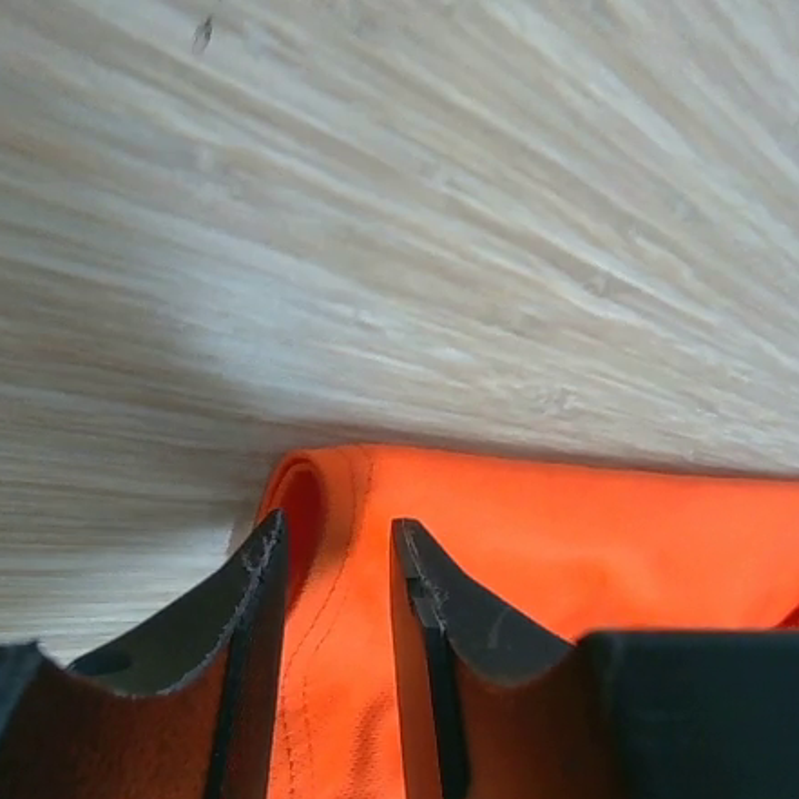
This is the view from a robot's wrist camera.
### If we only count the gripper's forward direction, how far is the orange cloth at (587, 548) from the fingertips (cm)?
4.1

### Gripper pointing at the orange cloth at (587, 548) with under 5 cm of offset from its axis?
no

